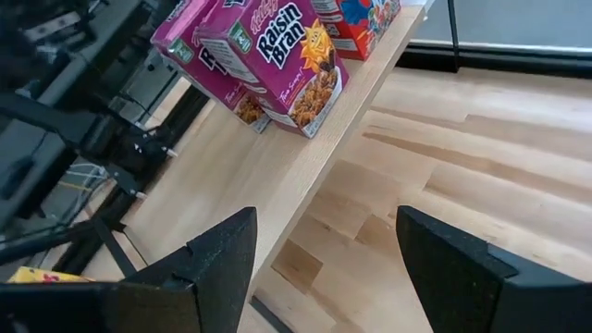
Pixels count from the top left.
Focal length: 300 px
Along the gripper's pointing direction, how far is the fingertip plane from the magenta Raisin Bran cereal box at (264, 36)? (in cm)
About 12.7 cm
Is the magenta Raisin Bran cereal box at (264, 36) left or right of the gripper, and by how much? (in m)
0.037 m to the left
